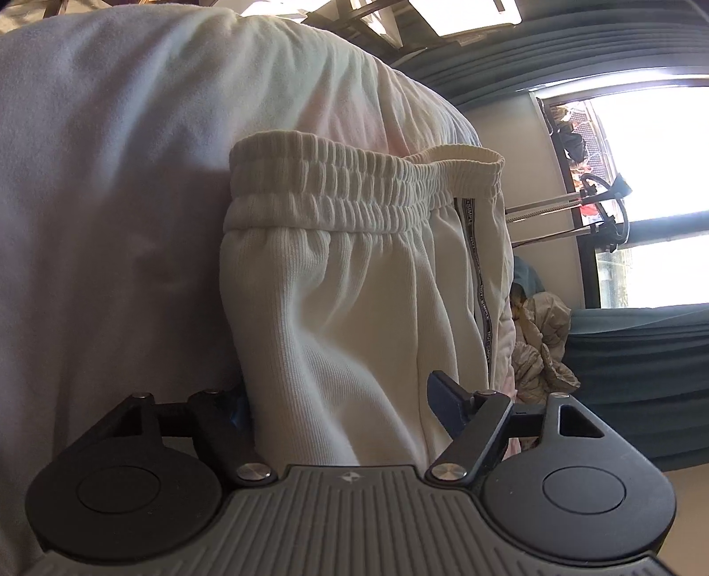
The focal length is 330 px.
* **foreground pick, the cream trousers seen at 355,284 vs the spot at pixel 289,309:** The spot at pixel 289,309.
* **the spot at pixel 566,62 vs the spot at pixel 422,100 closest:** The spot at pixel 422,100.
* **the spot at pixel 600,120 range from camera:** 126 centimeters.
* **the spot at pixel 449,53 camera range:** 134 centimeters.
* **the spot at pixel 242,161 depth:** 12 centimeters.
